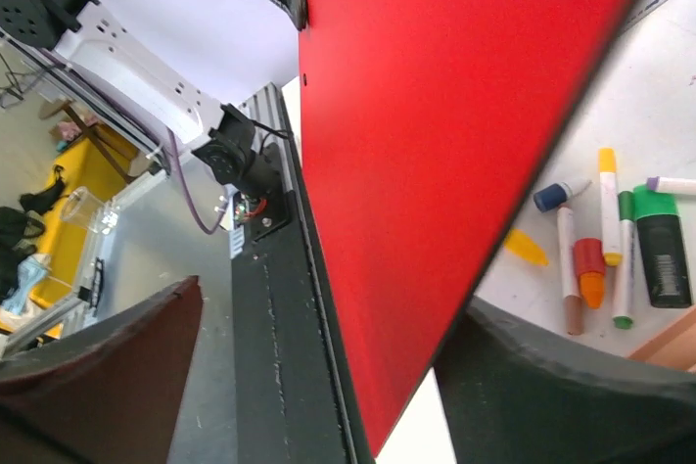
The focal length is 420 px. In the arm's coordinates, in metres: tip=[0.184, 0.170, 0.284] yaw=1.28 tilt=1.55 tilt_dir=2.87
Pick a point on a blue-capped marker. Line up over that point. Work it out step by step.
Blue-capped marker: pixel (563, 190)
Where the gripper would land: (503, 433)
Offset right in the picture ≈ 0.107 m
Offset up in the picture ≈ 0.189 m
Picture right, in the arm's axes = (cos(yaw), sin(yaw)) = (cos(1.28), sin(1.28)) = (0.287, 0.958)
Picture up, in the arm's axes = (-sin(yaw), cos(yaw)) = (-0.958, 0.287)
Move = offset right × picture right + offset up × picture up = 0.107 × (0.287, 0.958) + 0.189 × (-0.958, 0.287) = (-0.150, 0.157) m
Target = tip + move = (0.184, 0.170) + (-0.150, 0.157) = (0.034, 0.327) m
Length of the move = √((-0.150)² + 0.157²) = 0.217 m
Already lined up (within 0.02 m)? 0.217 ≥ 0.02, so no
